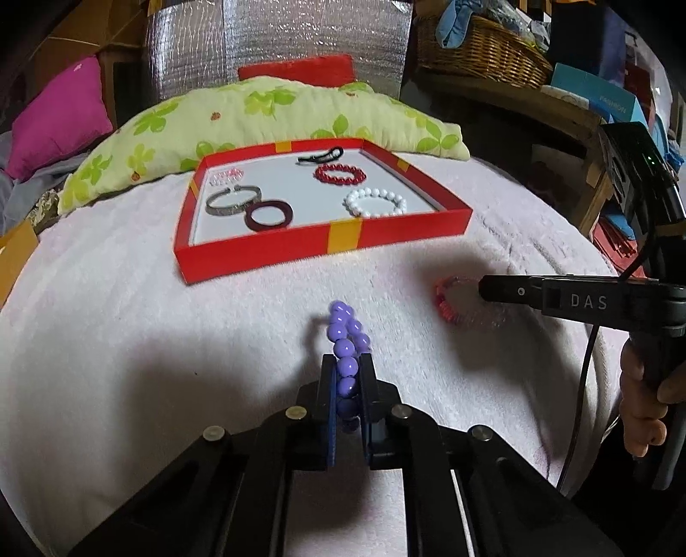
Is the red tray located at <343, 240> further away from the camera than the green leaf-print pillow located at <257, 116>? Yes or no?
no
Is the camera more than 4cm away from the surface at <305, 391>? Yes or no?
yes
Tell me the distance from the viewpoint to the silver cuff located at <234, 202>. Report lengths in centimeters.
25.1cm or so.
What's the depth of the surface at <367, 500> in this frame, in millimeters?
Estimated at 94mm.
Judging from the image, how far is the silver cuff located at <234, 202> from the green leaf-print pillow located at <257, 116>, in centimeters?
23.1cm
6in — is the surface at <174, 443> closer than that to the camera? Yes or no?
yes
